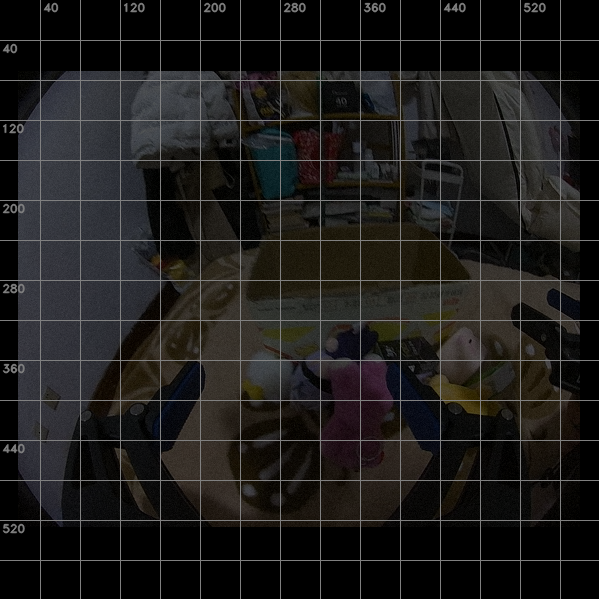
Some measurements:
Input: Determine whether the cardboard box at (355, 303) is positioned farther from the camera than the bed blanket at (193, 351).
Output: no
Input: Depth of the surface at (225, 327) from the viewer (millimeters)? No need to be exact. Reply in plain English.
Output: I'd estimate 341 mm.
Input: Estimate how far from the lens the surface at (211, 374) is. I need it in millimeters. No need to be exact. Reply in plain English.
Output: Looks like 277 mm.
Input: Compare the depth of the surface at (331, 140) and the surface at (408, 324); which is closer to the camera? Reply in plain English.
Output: The surface at (408, 324), I think.
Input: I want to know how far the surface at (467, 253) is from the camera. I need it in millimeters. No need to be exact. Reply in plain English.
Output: 972 mm or so.
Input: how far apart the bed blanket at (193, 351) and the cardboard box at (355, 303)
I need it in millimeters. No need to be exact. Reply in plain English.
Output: About 269 mm, straight-line.
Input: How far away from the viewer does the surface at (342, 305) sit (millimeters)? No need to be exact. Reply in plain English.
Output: Roughly 202 mm.
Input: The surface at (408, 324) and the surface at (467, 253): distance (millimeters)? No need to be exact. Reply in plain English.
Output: Roughly 1204 mm in a straight line.
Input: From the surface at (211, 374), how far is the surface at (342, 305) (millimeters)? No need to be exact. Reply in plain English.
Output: About 205 mm, straight-line.
